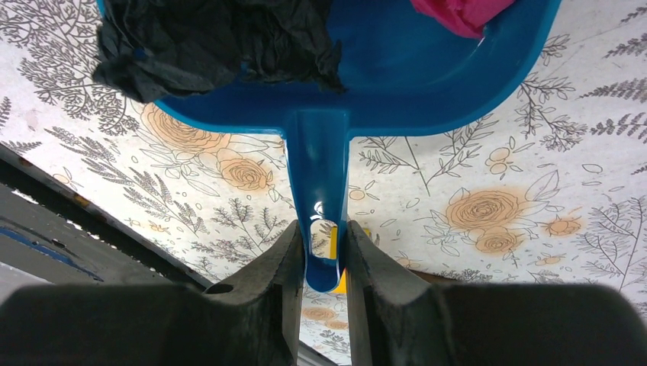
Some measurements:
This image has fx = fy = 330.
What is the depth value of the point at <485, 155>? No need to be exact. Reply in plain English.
16 centimetres or so.
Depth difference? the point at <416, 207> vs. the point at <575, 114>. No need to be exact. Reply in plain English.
Estimated 6 centimetres.
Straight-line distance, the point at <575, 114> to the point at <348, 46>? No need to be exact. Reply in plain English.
Best guess: 11 centimetres.
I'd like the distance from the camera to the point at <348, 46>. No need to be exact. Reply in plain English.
About 11 centimetres from the camera.
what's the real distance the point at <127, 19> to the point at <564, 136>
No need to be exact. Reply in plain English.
~17 centimetres
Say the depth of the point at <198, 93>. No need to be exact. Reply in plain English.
8 centimetres or so.
